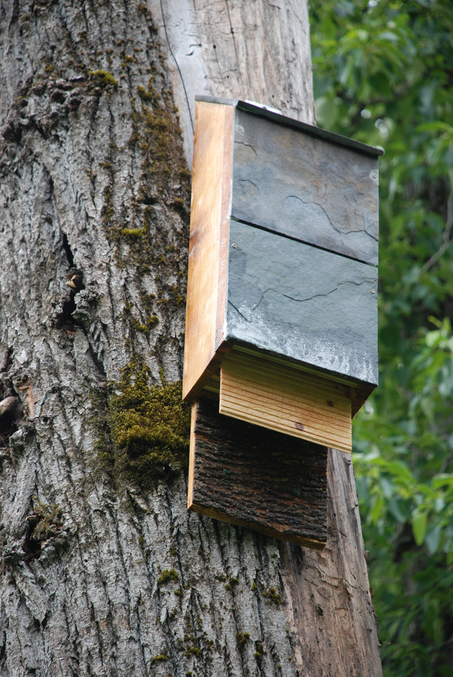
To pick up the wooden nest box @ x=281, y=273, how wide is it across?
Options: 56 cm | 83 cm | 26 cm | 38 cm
26 cm
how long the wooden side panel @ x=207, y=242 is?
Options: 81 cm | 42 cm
42 cm
